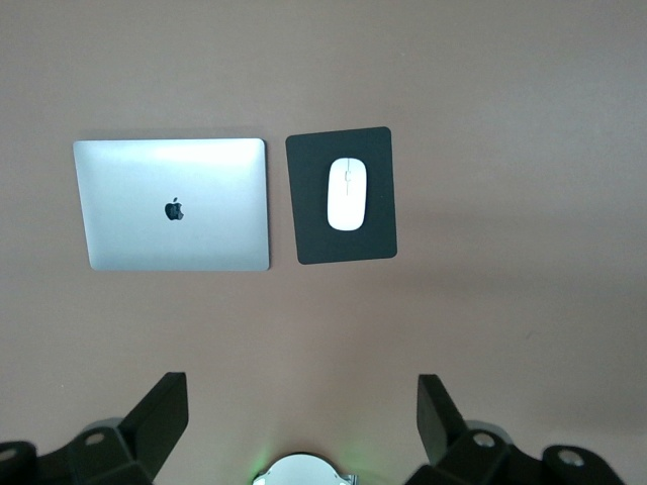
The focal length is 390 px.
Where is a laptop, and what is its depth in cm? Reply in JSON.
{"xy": [169, 204], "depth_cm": 62.6}
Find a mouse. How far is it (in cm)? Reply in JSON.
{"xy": [347, 177], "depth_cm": 59.9}
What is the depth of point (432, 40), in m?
0.575
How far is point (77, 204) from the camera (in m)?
0.639
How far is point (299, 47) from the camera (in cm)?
58.1
